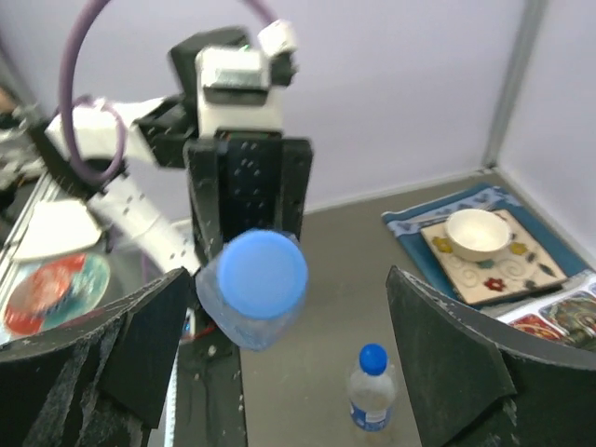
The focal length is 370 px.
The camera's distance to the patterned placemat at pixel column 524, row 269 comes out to 27.8 in.
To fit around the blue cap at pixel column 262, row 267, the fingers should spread 1.3 in.
